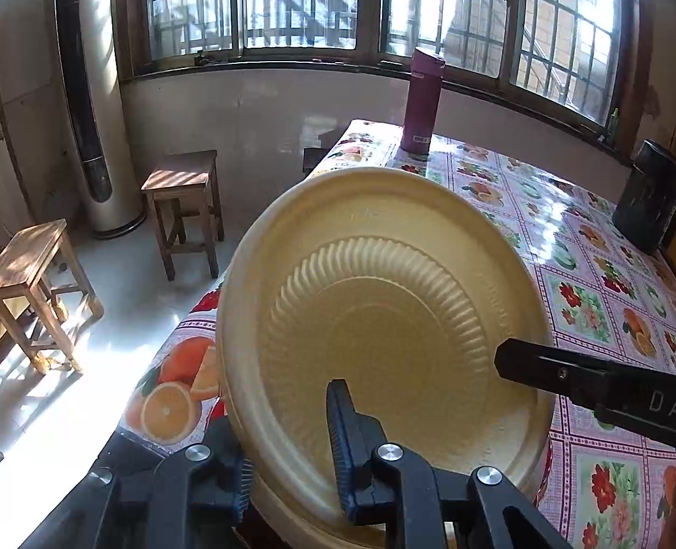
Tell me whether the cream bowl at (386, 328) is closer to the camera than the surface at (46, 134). yes
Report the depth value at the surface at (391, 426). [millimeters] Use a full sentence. From where the picture was taken, the surface at (391, 426) is about 133 millimeters away.
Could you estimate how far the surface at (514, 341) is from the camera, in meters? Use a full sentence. The surface at (514, 341) is at a depth of 0.13 meters.
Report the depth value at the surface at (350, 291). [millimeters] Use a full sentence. From where the picture was taken, the surface at (350, 291) is about 146 millimeters away.
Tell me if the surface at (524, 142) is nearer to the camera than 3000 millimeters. yes
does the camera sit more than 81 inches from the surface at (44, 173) no
